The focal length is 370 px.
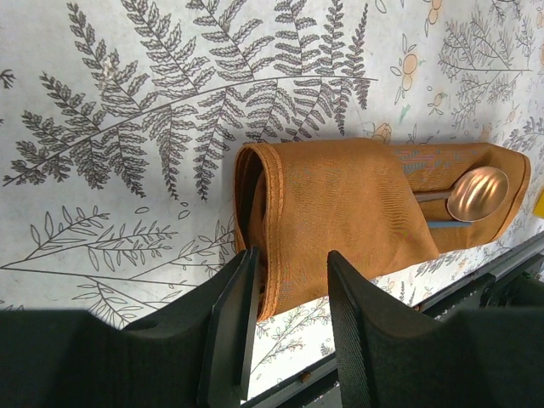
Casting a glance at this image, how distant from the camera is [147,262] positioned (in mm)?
147

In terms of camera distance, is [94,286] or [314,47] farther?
[314,47]

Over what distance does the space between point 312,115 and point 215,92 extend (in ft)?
0.169

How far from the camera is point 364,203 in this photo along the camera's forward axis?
0.615ft

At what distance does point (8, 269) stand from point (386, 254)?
182 mm

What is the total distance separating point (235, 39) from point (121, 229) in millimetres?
81

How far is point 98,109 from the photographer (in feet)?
0.387

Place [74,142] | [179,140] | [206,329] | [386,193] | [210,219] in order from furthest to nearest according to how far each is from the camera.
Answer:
1. [386,193]
2. [210,219]
3. [179,140]
4. [74,142]
5. [206,329]

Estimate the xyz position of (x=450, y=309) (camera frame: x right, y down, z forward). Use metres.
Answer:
(0.192, 0.114, 0.380)

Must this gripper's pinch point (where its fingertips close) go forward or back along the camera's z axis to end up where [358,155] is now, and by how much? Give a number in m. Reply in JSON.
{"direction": "forward", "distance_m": 0.024}

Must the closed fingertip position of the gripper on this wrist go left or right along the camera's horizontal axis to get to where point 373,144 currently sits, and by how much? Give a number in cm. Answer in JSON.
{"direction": "right", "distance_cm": 4.4}

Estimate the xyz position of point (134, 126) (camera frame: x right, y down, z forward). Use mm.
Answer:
(-46, -26, 126)

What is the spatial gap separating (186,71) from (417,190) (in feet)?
0.552

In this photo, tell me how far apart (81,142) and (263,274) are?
0.280 ft

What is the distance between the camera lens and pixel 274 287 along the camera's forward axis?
0.159m

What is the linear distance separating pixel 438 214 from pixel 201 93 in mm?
206

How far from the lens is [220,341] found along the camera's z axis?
8.1 centimetres

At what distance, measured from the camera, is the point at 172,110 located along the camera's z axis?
0.433ft

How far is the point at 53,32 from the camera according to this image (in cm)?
10.5

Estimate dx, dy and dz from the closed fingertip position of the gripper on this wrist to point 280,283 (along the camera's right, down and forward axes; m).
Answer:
(-0.004, 0.015, 0.011)

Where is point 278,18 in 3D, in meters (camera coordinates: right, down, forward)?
(0.003, -0.073, 0.144)

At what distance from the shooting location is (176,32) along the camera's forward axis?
12.4cm

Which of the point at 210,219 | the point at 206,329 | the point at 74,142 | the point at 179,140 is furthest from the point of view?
the point at 210,219

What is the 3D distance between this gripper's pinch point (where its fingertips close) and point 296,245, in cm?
1.5

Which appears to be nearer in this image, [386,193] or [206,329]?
[206,329]

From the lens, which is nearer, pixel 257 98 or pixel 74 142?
pixel 74 142

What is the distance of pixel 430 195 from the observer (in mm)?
244
